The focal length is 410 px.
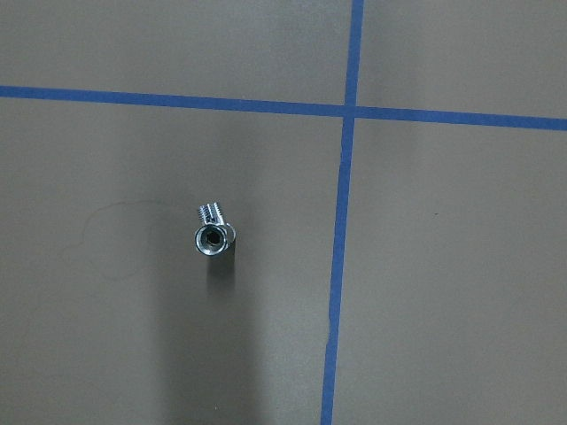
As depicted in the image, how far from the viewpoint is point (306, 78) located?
0.360 meters

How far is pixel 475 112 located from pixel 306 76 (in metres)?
0.150

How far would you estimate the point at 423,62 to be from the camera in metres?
0.357

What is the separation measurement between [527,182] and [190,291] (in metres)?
0.312

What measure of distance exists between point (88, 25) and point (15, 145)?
4.99 inches

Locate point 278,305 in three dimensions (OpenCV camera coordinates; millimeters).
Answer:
(-4, 84, 367)

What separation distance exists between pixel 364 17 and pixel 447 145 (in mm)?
133

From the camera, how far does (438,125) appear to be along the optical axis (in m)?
0.358

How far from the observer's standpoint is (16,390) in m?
0.377

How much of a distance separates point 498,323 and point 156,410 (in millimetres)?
316

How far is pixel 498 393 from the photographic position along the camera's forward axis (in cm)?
36.3

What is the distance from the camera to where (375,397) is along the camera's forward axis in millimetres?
366

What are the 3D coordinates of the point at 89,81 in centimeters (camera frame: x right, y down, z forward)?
(-17.2, -11.7, 36.7)

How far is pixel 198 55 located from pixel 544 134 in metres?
0.310

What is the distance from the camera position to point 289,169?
0.363 m

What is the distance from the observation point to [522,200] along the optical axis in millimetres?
358

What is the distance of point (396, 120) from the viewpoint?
35.9cm

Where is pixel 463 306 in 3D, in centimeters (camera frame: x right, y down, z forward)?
(15.9, 8.4, 36.2)
